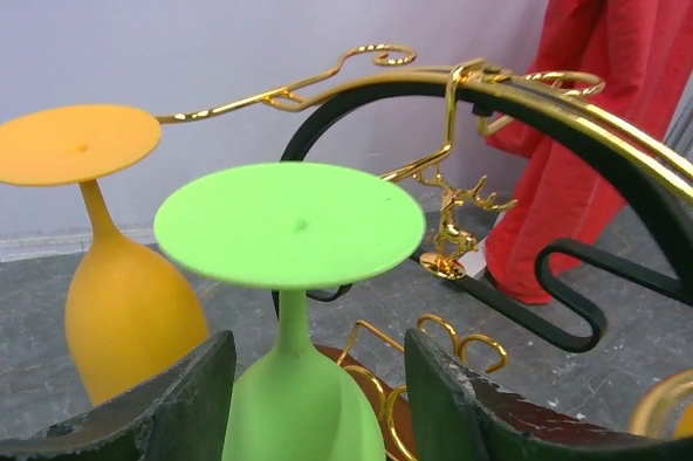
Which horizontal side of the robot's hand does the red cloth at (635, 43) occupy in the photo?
Right.
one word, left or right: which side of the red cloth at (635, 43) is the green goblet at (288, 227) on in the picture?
Left.
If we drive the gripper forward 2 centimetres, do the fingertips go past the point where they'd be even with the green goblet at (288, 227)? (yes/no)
Yes.
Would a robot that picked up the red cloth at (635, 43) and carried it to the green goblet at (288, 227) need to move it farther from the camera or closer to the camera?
Closer.
